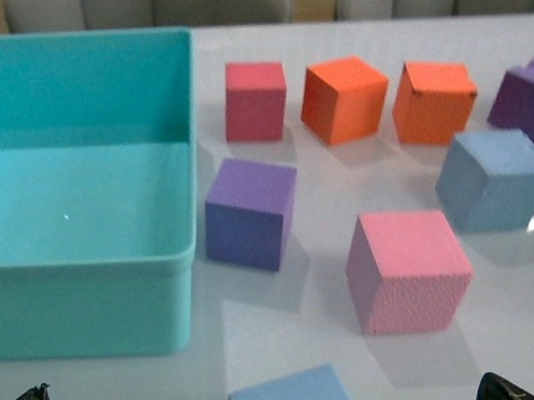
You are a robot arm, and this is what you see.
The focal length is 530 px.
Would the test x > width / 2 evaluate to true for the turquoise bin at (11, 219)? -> No
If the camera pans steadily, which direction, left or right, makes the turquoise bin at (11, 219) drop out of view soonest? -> Right
